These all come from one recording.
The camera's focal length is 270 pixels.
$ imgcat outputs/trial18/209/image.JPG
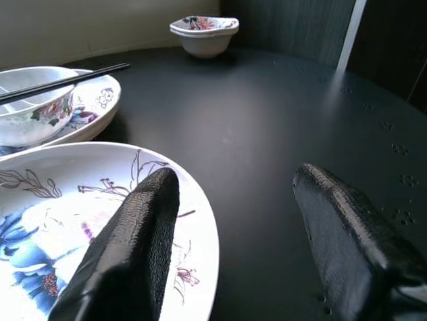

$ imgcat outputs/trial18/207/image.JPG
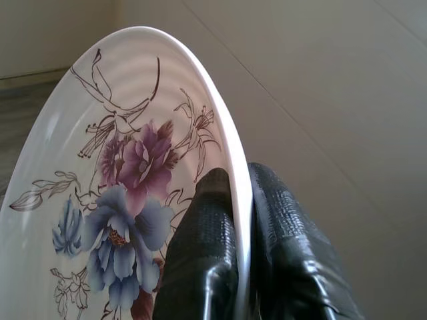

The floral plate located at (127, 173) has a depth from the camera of 15.1 cm.
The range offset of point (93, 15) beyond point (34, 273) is 67.5 cm.
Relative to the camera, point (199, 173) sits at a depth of 11.5 cm.
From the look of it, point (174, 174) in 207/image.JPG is 12.8 cm from the camera.
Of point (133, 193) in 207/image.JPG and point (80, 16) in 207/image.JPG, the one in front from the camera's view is point (133, 193) in 207/image.JPG.
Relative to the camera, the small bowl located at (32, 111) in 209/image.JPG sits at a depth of 24.1 cm.
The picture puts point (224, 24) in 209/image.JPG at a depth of 55.3 cm.
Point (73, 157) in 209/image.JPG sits 21.8 cm from the camera.
